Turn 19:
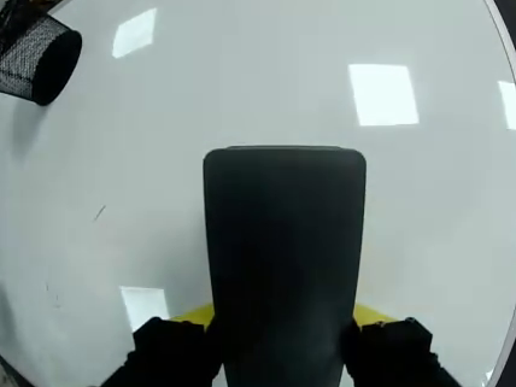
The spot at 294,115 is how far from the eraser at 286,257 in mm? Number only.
91
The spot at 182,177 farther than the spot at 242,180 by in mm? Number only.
75
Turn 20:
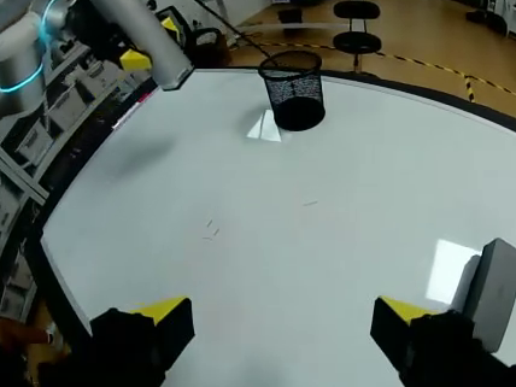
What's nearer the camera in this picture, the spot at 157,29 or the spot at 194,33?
spot at 157,29
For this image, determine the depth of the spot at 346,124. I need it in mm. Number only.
354
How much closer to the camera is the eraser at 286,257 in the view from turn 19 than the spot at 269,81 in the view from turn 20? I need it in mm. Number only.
245
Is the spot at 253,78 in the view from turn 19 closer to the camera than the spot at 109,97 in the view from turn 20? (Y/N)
Y
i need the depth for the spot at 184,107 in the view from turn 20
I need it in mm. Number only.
508
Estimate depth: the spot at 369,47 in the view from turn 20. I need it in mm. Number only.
1295
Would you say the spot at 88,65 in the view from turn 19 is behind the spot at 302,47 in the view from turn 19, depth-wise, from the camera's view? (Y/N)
Y
